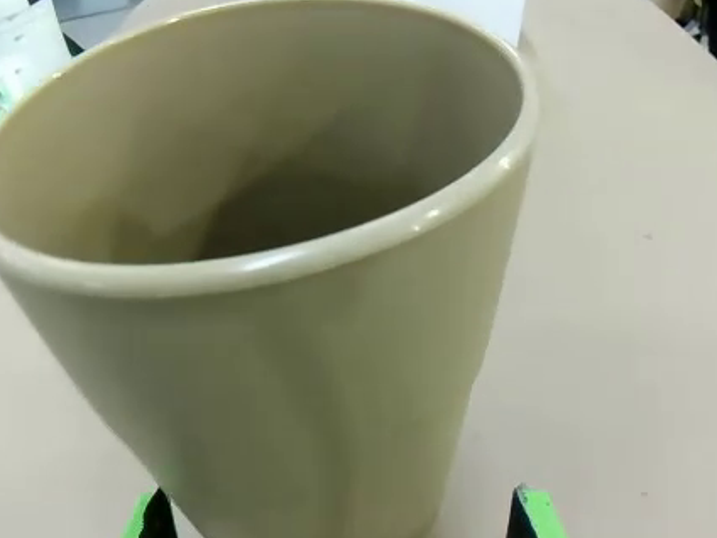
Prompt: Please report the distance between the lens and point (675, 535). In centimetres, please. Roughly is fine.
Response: 18 centimetres.

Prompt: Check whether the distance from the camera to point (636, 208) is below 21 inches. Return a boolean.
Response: True

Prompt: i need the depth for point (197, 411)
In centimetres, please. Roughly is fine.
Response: 7 centimetres.

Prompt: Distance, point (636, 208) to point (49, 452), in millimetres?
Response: 311 millimetres.

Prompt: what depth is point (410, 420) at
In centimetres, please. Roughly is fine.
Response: 9 centimetres.

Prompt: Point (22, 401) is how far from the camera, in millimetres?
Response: 240 millimetres.

